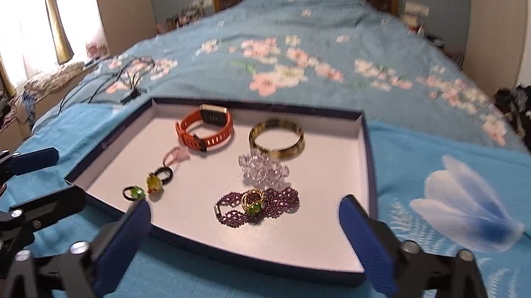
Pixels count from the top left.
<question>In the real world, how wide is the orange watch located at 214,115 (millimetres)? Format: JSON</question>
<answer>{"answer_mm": 66}</answer>
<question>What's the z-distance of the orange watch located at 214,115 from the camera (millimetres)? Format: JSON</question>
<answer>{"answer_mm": 289}</answer>
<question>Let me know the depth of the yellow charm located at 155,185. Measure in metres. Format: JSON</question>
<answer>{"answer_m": 0.213}</answer>
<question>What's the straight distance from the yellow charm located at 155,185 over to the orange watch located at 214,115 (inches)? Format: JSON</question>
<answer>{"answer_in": 4.6}</answer>
